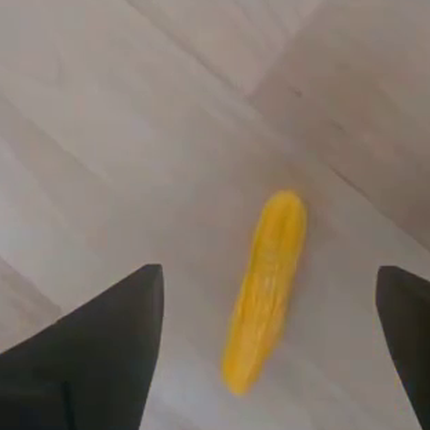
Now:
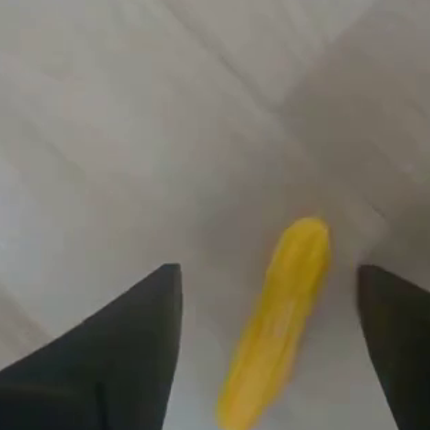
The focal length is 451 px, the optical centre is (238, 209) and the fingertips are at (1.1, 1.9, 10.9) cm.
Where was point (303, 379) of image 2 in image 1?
[296, 333]
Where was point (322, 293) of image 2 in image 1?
[304, 255]
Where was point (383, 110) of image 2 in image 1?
[344, 93]
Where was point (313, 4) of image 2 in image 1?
[273, 4]
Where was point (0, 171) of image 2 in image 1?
[16, 174]
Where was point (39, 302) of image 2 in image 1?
[57, 287]
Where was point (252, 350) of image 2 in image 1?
[246, 310]
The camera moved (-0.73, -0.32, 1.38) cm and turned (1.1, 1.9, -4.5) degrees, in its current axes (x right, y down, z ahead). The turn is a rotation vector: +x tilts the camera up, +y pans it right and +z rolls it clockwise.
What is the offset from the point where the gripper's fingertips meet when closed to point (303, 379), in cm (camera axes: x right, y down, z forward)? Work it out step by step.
In image 1: (296, 333)
Lens distortion: small
Corrected for the turn = (296, 333) rotated by (-1.1, -1.9, 4.5) degrees = (271, 346)
Parallax in y = 346 - 379 = -33 px
Pixels from centre = 346 - 209 = 137 px
Depth = (focal length · move down - pixels from centre · move ahead) / parallax = (451 · (-0.32) - 137 · 1.38) / (-33) = (-144.32 - 189.06) / (-33) = -333.38 / (-33) = 10.1 cm
Right of the camera = (x - centre x) · depth / focal length = (303 - 238) · 10.1 / 451 = 1.5 cm
Down from the camera = (y - centre y) · depth / focal length = (379 - 209) · 10.1 / 451 = 3.8 cm
Offset = (right, down, depth) - fingertips = (1.5, 3.8, 10.1) - (1.1, 1.9, 10.9) = (0.4, 1.9, -0.8) cm
Would the fingertips close on that exact spot? maybe
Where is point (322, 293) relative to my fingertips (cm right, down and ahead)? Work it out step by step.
In image 1: (304, 255)
Lens distortion: small
Corrected for the turn = (304, 255) rotated by (-1.1, -1.9, 4.5) degrees = (285, 268)
Parallax in x = 285 - 322 = -37 px
Pixels from centre = 285 - 238 = 47 px
Depth = (focal length · move right - pixels from centre · move ahead) / parallax = (451 · (-0.73) - 47 · 1.38) / (-37) = (-329.23 - 64.86) / (-37) = -394.09 / (-37) = 10.7 cm
Right of the camera = (x - centre x) · depth / focal length = (322 - 238) · 10.7 / 451 = 2.0 cm
Down from the camera = (y - centre y) · depth / focal length = (293 - 209) · 10.7 / 451 = 2.0 cm
Offset = (right, down, depth) - fingertips = (2.0, 2.0, 10.7) - (1.1, 1.9, 10.9) = (0.9, 0.1, -0.2) cm
Would the fingertips close on that exact spot? yes
